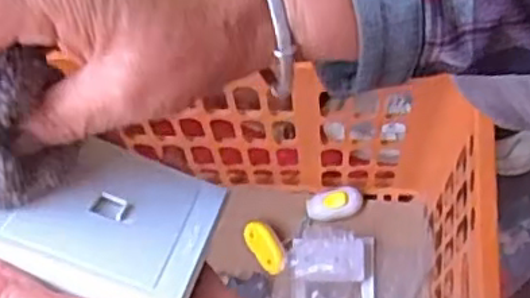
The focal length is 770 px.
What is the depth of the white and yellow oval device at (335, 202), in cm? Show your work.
Opposite edges: (305, 210), (363, 198)
Real span ≈ 6.2 cm
Span in the image = sqrt((363 - 305)^2 + (210 - 198)^2) = 59 px
Distance = focal length * real span / span in the image = 770 * 6.2 / 59 = 80.9 cm
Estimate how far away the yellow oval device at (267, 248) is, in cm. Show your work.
Opposite edges: (249, 221), (283, 271)
Real span ≈ 6.3 cm
Span in the image = sqrt((283 - 249)^2 + (271 - 221)^2) = 60 px
Distance = focal length * real span / span in the image = 770 * 6.3 / 60 = 80.8 cm
